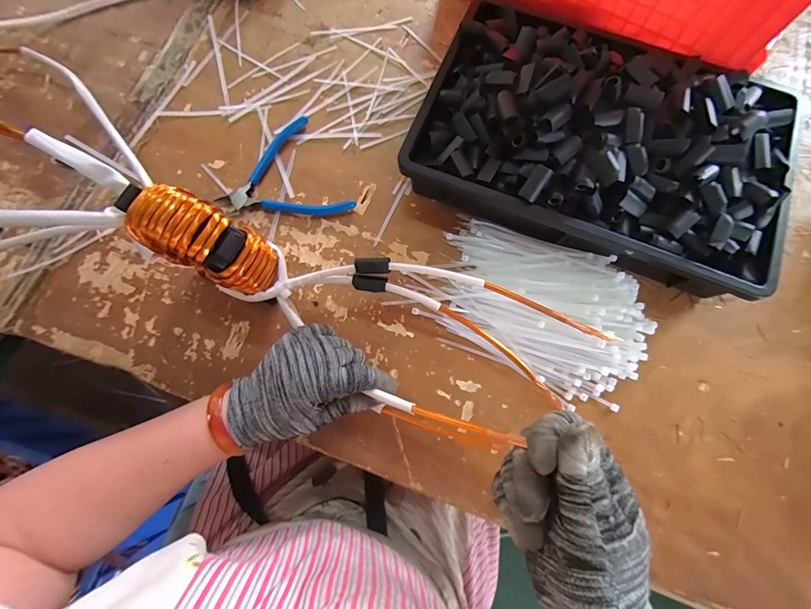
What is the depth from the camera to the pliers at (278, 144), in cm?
41.5
